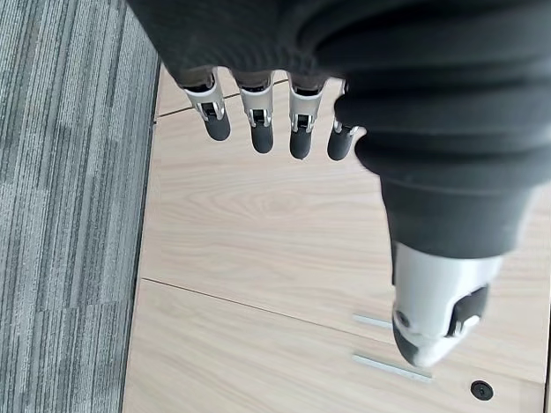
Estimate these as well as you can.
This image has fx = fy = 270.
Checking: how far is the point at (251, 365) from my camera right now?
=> approx. 493 millimetres
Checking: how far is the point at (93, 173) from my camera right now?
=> approx. 671 millimetres
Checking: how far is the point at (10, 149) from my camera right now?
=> approx. 546 millimetres
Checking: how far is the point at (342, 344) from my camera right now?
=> approx. 401 millimetres
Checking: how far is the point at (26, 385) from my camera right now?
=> approx. 553 millimetres
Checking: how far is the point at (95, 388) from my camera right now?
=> approx. 667 millimetres
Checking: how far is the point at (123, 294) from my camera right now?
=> approx. 730 millimetres
